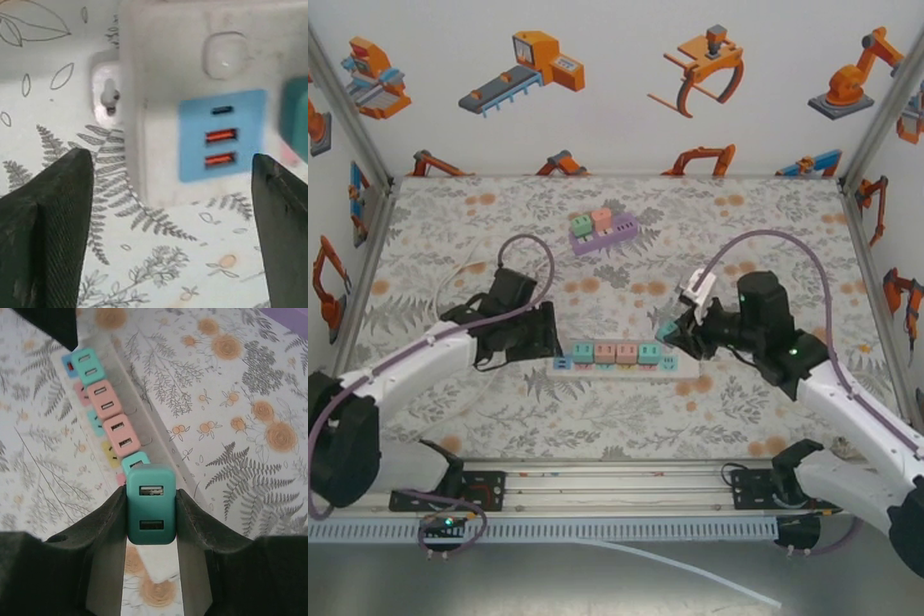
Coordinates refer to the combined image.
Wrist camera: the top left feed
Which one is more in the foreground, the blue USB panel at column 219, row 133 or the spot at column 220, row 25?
The spot at column 220, row 25.
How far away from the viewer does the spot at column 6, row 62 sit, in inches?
6.6 in.
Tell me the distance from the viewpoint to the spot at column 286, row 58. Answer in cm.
16.4 cm.
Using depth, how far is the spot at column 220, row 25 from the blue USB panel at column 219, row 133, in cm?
4.1 cm.
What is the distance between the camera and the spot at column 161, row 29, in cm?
14.6 cm.
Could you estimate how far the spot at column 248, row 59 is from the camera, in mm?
159 mm.
